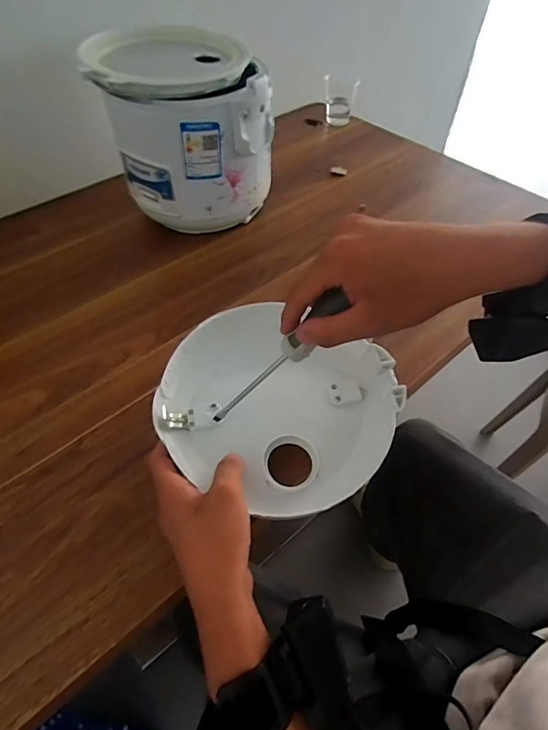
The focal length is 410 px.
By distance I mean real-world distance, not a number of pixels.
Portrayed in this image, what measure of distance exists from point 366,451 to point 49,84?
65.5cm

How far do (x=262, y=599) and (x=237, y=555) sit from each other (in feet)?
0.82

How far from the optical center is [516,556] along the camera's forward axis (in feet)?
1.56

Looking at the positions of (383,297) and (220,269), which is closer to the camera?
(383,297)

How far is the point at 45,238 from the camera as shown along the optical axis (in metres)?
0.61

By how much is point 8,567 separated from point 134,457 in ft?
0.41

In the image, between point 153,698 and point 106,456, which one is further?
point 153,698

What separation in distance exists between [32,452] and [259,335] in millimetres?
244

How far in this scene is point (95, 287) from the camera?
1.774ft

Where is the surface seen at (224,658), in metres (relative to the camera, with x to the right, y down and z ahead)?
(-0.030, 0.179, 0.251)

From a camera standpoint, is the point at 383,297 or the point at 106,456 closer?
the point at 383,297

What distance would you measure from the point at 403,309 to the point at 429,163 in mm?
616

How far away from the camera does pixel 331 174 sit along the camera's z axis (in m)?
0.72

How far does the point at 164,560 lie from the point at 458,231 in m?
0.32

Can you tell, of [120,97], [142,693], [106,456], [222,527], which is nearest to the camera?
[222,527]

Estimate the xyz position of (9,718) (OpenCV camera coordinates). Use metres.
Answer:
(-0.175, 0.235, 0.274)

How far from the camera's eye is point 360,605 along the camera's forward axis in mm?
931

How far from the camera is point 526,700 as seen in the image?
301 mm

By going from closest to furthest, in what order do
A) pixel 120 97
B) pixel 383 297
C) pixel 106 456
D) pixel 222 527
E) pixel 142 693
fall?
1. pixel 383 297
2. pixel 222 527
3. pixel 106 456
4. pixel 120 97
5. pixel 142 693

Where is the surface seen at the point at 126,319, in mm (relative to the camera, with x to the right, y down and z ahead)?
(-178, -55, 498)

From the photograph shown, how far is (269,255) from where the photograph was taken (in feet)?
1.86

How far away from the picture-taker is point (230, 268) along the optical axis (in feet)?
1.83

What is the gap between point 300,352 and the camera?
0.30 meters
